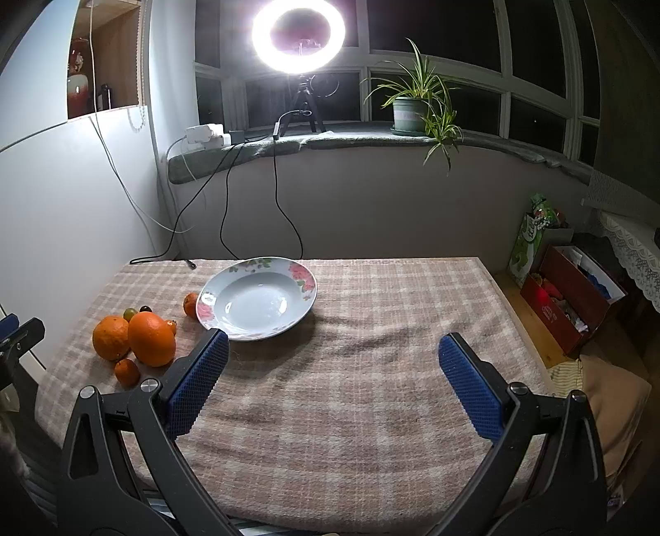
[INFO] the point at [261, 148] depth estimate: 0.605 m
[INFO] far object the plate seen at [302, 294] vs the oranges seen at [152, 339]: the plate
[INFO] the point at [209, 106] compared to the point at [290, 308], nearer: the point at [290, 308]
